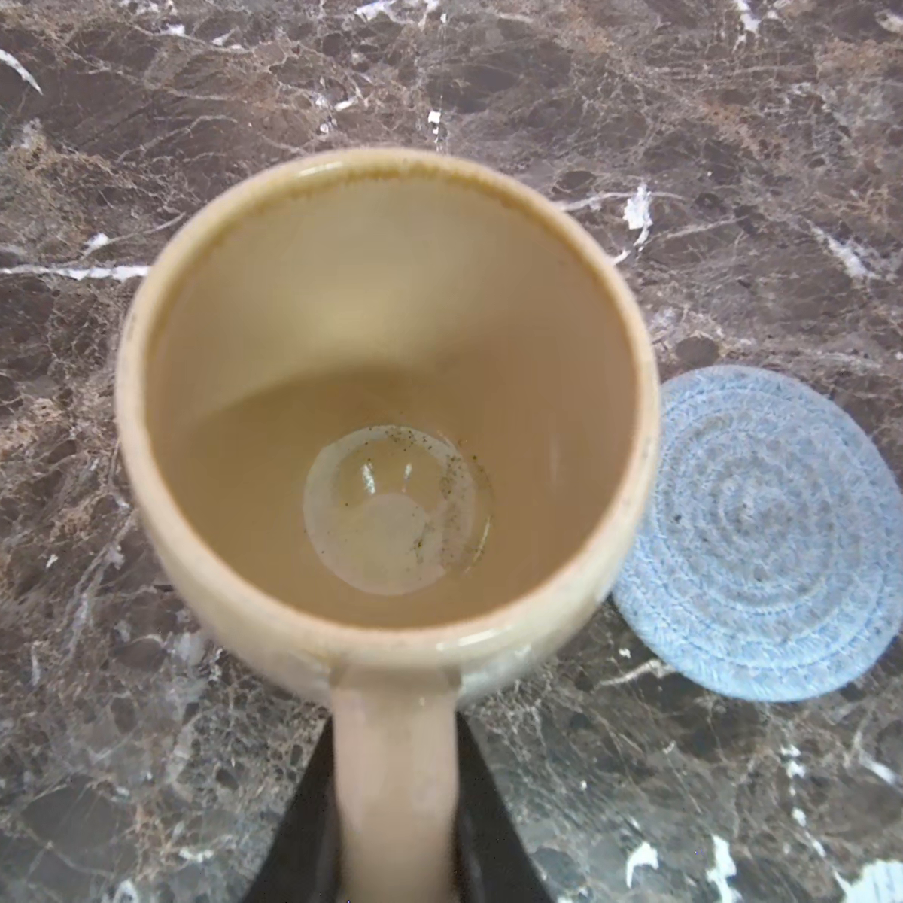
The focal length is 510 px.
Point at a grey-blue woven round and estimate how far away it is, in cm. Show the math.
Location: (765, 585)
Endpoints: (736, 697), (812, 390)
Size in the image = sqrt((812 - 736)^2 + (697 - 390)^2) = 316 px
Real size: about 10.6 cm
Distance = focal length * real size / size in the image = 510 * 10.6 / 316 = 17.1 cm
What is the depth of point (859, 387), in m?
0.192
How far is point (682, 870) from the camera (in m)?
0.152
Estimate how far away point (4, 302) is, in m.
0.206
